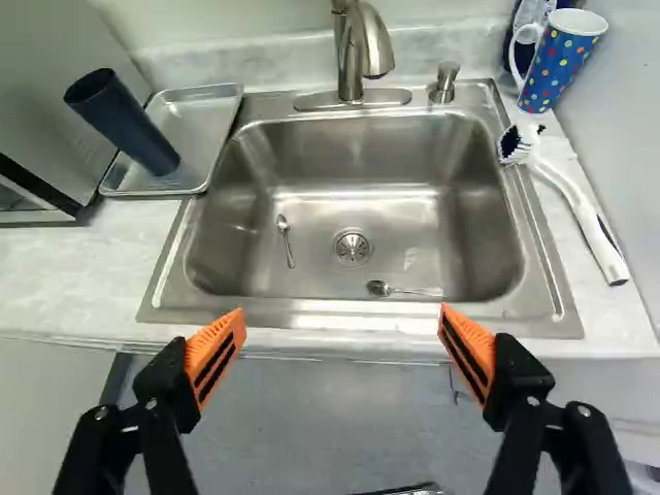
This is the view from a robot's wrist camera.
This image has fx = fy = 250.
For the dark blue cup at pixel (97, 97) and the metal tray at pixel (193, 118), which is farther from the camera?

the metal tray

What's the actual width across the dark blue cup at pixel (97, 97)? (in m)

0.075 m

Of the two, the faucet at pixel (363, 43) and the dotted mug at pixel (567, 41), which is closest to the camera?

the faucet

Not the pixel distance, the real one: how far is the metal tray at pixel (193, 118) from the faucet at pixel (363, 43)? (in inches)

18.9 in

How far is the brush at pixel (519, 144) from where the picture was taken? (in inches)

15.4 in

